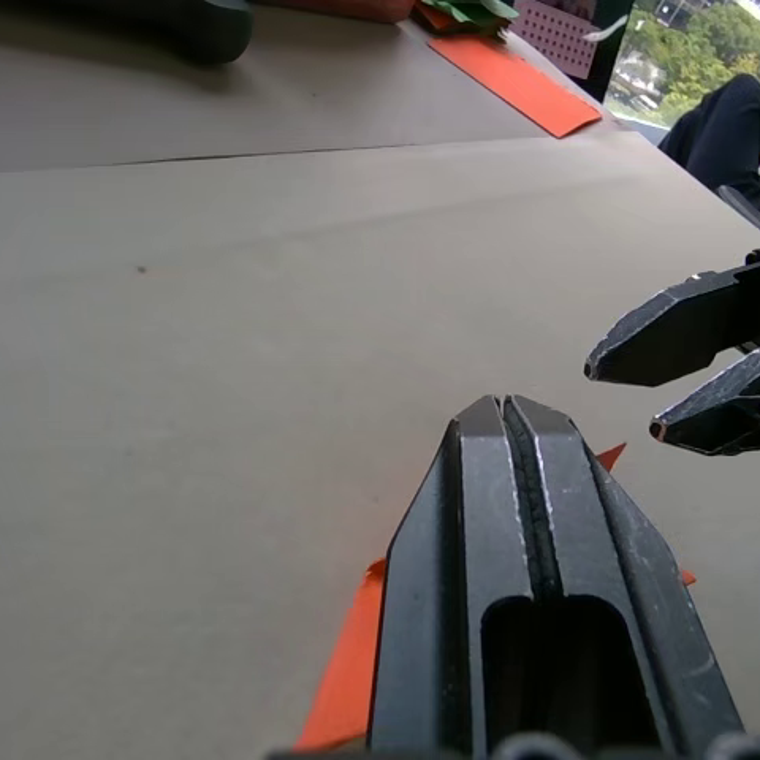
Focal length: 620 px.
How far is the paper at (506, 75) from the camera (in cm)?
56.8
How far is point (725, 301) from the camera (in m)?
0.18
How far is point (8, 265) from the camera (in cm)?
20.0
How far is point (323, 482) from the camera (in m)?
0.20
